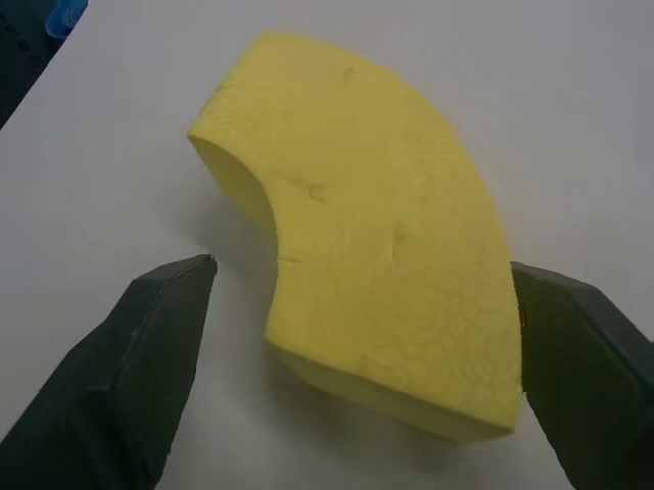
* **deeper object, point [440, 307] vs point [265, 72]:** point [265, 72]
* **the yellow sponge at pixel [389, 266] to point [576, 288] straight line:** 3.3 centimetres
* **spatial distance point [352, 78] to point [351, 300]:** 5.7 centimetres
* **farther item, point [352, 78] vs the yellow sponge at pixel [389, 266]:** point [352, 78]
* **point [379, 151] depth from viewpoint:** 8.7 centimetres
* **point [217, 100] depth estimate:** 10.0 centimetres
